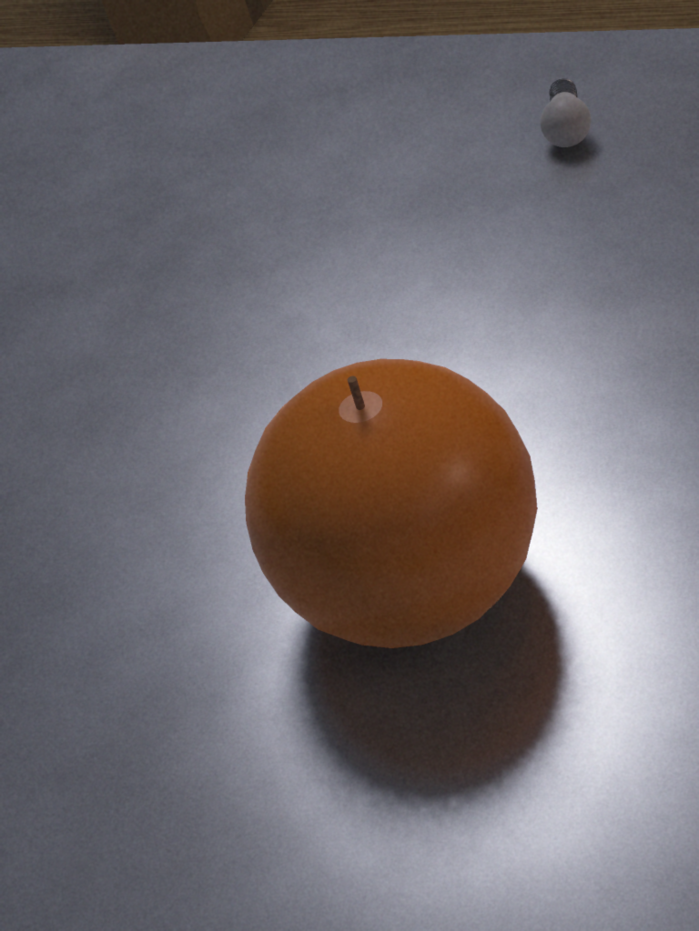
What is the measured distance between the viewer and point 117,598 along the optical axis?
426mm

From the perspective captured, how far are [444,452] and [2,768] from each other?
6.65 inches

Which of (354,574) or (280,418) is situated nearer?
(354,574)

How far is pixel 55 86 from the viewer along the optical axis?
697 millimetres

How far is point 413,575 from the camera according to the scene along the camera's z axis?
13.25 inches

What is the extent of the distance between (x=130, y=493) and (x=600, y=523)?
6.59 inches

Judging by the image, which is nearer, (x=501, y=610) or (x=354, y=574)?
(x=354, y=574)

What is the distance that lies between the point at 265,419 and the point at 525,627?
13.9 centimetres

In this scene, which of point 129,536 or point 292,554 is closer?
point 292,554

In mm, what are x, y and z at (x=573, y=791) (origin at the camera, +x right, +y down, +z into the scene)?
(59, 86, 340)

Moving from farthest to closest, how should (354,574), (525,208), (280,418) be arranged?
(525,208) > (280,418) > (354,574)

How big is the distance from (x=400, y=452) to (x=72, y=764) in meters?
0.14

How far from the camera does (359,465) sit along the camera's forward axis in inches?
13.23

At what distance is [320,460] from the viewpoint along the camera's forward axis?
1.117 feet

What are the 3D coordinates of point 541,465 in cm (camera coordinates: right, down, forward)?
(6.3, 0.0, 42.3)

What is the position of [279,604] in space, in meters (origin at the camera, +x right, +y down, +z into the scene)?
(-0.022, 0.044, 0.408)

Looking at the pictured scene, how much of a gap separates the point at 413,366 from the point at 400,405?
0.81 inches

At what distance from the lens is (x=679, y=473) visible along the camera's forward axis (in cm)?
40.7

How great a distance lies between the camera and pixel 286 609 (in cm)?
40.6

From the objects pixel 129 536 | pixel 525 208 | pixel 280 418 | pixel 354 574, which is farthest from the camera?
pixel 525 208

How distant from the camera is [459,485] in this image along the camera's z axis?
0.34 metres

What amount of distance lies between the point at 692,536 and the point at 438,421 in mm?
98

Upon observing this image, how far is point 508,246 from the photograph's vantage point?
0.51m
